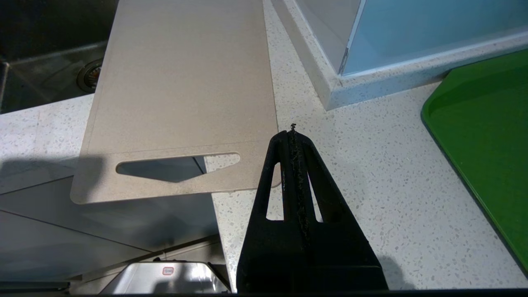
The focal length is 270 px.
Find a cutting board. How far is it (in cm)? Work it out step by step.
Pixel: (185, 82)
Endpoints: (93, 102), (274, 102)
Apparent size = 274 - 93 = 181 px
True size ≈ 25.0 cm
Distance from the camera = focal length × true size / apparent size = 270 × 25.0 / 181 = 37.3 cm
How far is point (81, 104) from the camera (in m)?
0.372
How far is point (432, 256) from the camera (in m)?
0.262
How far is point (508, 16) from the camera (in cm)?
30.8
